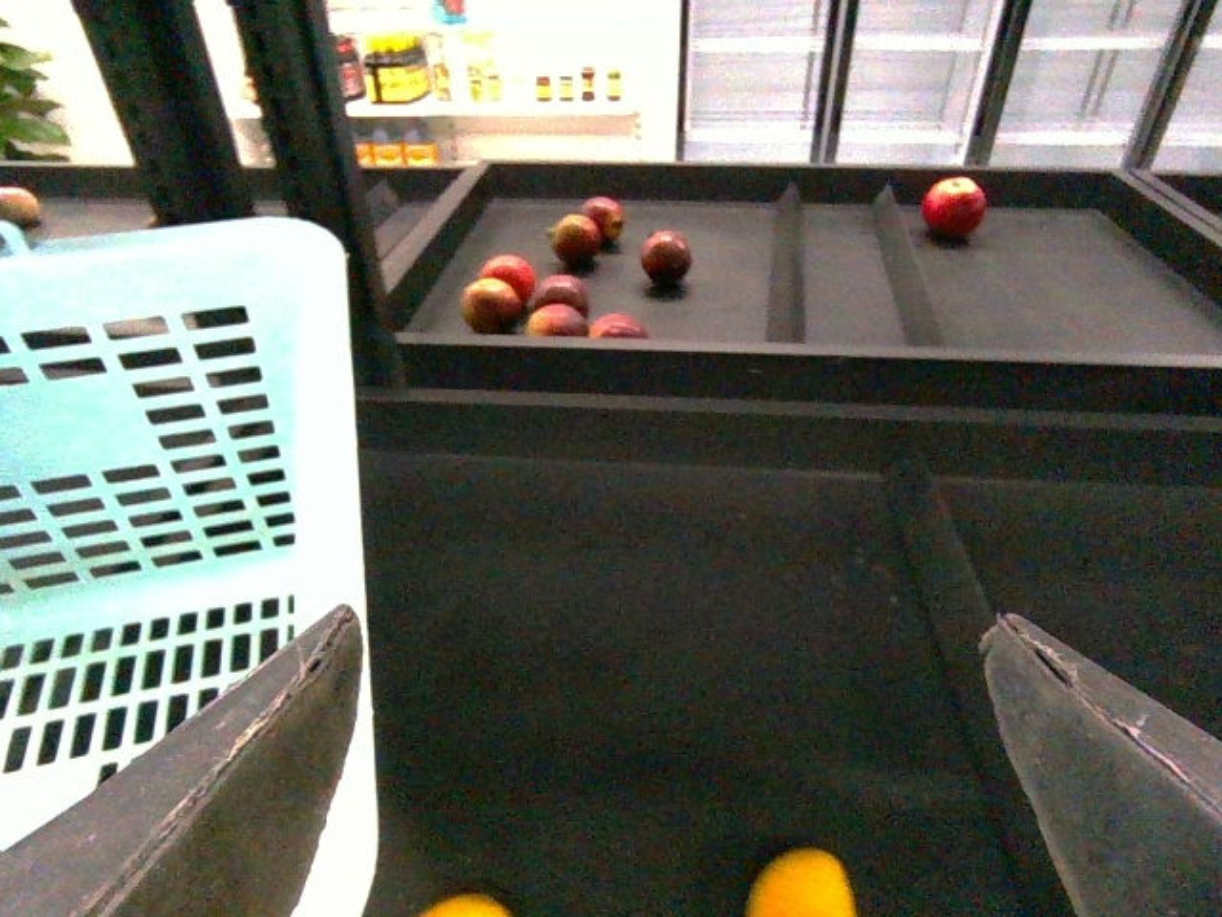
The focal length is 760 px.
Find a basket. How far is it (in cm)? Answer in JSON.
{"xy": [180, 497], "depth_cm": 36.6}
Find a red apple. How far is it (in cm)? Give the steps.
Pixel: (951, 209)
Edge pixels: (954, 178), (954, 237)
Apparent size = 237 - 178 = 59 px
Real size ≈ 8.3 cm
Distance from the camera = focal length * real size / apparent size = 760 * 8.3 / 59 = 106.9 cm
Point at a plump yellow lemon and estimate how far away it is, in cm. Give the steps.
Pixel: (804, 883)
Edge pixels: (755, 882), (848, 882)
Apparent size = 848 - 755 = 93 px
Real size ≈ 5.2 cm
Distance from the camera = focal length * real size / apparent size = 760 * 5.2 / 93 = 42.5 cm
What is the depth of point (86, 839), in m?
0.062
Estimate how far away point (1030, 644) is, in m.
0.091
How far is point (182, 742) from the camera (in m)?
0.073
